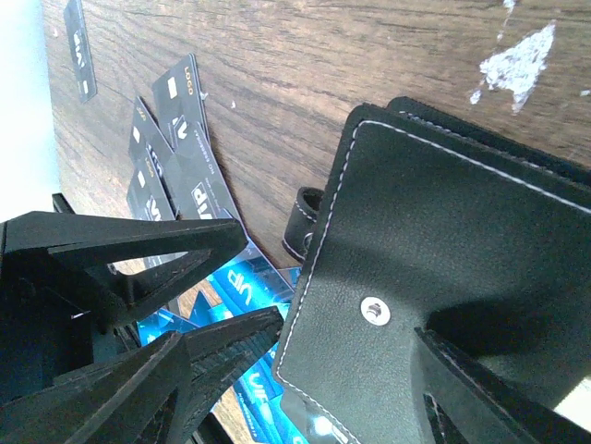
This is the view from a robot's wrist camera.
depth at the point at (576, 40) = 8.0 cm.
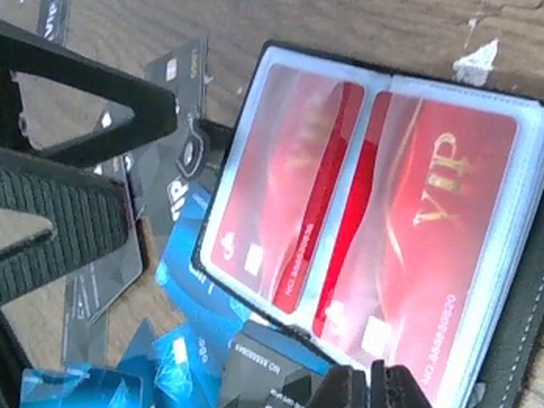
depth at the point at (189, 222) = 29.2 cm.
